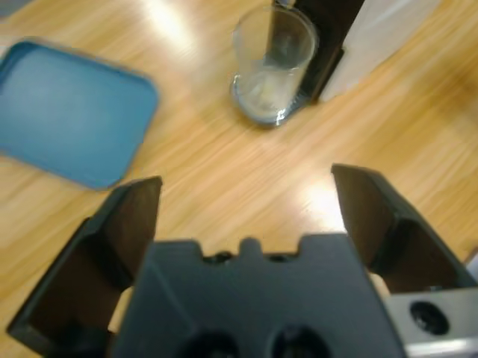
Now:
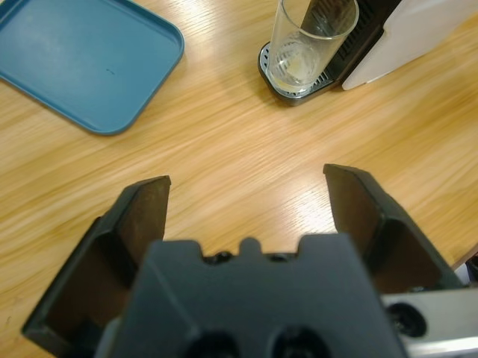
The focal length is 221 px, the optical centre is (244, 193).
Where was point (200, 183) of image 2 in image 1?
[197, 218]
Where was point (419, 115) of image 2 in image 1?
[405, 111]
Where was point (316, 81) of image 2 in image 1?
[293, 100]
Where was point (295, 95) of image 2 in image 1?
[274, 118]
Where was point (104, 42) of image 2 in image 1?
[89, 101]
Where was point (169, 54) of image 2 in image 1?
[150, 100]
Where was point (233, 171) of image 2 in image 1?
[226, 201]
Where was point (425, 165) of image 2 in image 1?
[419, 161]
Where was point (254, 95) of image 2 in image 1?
[236, 124]
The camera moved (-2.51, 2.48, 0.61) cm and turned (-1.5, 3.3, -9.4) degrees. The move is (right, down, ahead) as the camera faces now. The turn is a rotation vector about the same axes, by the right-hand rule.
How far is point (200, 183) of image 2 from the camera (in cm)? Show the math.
In image 1: (197, 218)
Lens distortion: small
Corrected for the turn = (197, 218) rotated by (1.5, -3.3, 9.4) degrees = (181, 203)
Shift in y = 203 - 183 = 20 px
Pixels from centre = 203 - 193 = 10 px
Depth = (focal length · move down - pixels from centre · move ahead) / shift = (221 · 2.48 - 10 · 0.61) / 20 = (548.08 - 6.1) / 20 = 541.98 / 20 = 27.1 cm
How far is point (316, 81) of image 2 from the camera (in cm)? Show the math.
In image 1: (293, 100)
Lens distortion: small
Corrected for the turn = (293, 100) rotated by (1.5, -3.3, 9.4) degrees = (295, 103)
Shift in y = 103 - 81 = 22 px
Pixels from centre = 103 - 193 = -90 px
Depth = (focal length · move down - pixels from centre · move ahead) / shift = (221 · 2.48 - (-90) · 0.61) / 22 = (548.08 - (-54.9)) / 22 = 602.98 / 22 = 27.4 cm
